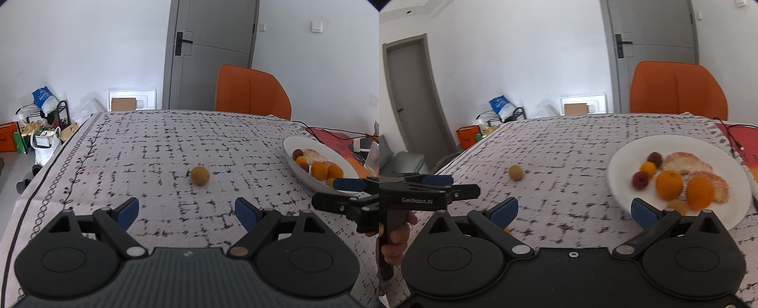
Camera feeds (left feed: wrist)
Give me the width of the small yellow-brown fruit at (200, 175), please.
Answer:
2.8cm
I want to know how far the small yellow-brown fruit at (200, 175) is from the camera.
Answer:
24.0cm
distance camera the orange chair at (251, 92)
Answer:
80.1cm
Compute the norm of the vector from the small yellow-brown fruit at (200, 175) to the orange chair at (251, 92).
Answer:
72.8cm
